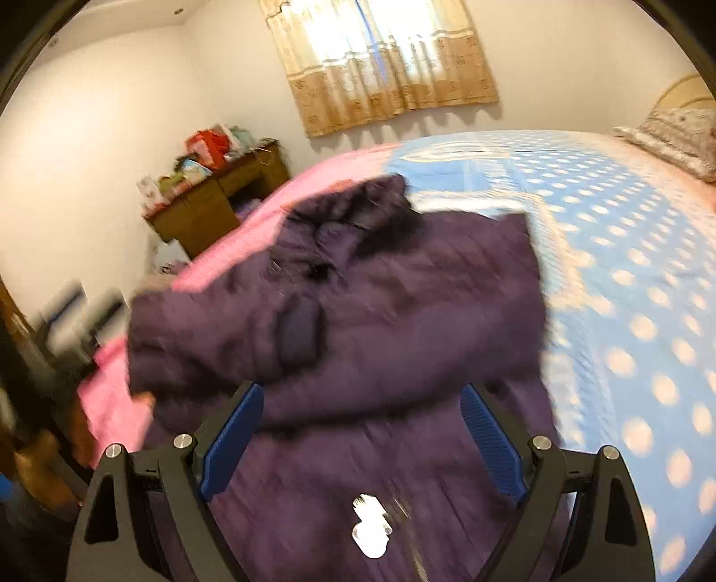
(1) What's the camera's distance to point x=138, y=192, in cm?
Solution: 132 cm
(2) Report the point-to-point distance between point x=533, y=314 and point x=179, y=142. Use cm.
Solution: 247 cm
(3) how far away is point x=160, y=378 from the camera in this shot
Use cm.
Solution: 21 cm
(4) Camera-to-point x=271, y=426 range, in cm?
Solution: 19 cm
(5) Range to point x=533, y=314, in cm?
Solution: 18 cm
